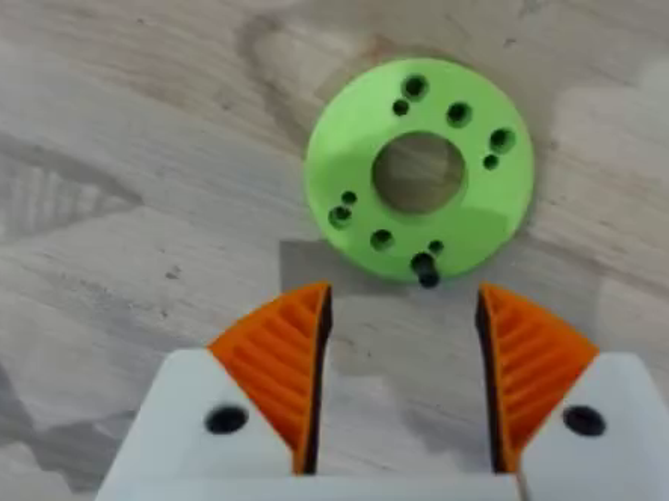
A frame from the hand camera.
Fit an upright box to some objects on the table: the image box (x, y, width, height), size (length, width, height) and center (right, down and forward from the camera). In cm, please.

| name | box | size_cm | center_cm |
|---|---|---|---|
| green disc with holes | [305, 59, 230, 228] | [8.6, 8.4, 2.1] | [3.4, -3.2, 22.0] |

